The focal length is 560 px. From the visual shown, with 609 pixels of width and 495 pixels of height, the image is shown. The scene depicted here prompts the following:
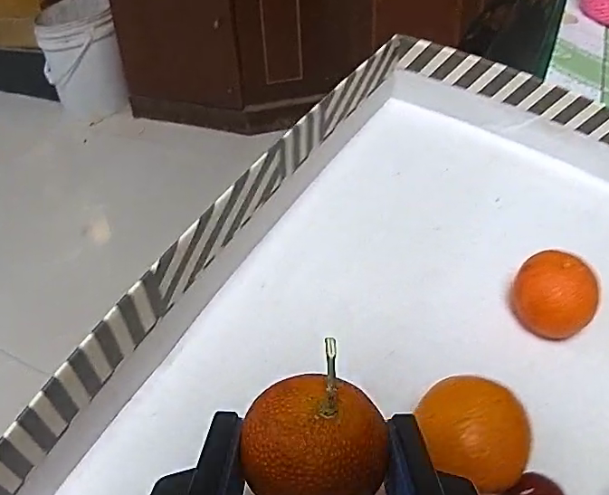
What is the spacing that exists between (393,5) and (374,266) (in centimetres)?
130.1

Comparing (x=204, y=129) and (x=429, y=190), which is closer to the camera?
(x=429, y=190)

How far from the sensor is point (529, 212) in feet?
0.74

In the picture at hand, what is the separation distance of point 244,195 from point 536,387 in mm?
114

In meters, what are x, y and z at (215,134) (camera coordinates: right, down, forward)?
(-0.262, -0.338, 1.622)

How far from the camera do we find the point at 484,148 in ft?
0.83

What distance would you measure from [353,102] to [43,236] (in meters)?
1.32

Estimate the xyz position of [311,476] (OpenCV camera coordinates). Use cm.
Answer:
(0.1, 4.2, 9.7)

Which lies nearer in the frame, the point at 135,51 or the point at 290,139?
the point at 290,139

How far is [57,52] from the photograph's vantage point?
1.57m

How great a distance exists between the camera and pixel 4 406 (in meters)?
1.01

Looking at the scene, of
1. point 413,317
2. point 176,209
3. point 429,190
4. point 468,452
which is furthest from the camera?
point 176,209

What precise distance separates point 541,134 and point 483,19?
232 millimetres

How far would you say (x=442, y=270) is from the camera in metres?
0.20

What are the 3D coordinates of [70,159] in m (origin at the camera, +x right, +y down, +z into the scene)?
(-0.710, -0.277, 1.582)

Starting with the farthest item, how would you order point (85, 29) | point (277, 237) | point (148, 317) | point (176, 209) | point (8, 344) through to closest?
point (85, 29), point (176, 209), point (8, 344), point (277, 237), point (148, 317)

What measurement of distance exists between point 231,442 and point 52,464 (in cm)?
6.2

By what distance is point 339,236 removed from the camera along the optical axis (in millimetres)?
210

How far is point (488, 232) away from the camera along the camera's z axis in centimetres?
21.5

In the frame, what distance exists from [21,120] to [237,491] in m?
2.02

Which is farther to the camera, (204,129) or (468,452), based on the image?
(204,129)

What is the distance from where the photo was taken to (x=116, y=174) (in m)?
1.52

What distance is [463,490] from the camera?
0.286ft
